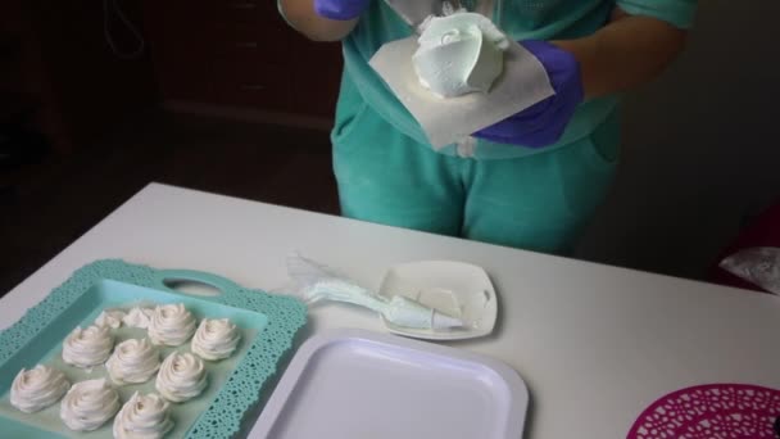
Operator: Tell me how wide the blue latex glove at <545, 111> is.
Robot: Around 4 inches.
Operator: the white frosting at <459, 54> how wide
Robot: Around 4 inches.
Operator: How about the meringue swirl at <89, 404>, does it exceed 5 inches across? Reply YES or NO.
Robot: NO.
